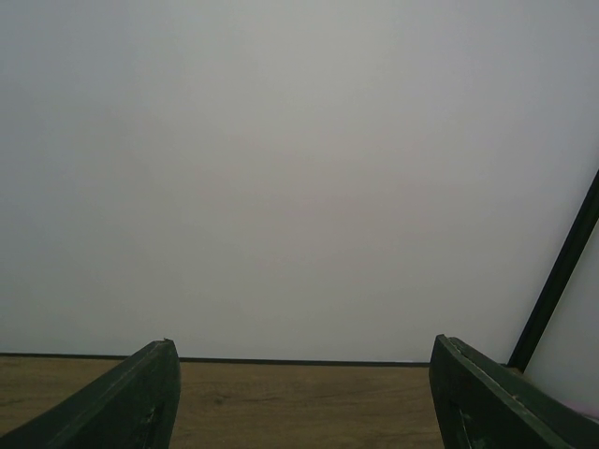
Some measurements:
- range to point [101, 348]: 63 centimeters
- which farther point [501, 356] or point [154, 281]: point [501, 356]
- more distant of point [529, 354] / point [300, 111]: point [529, 354]
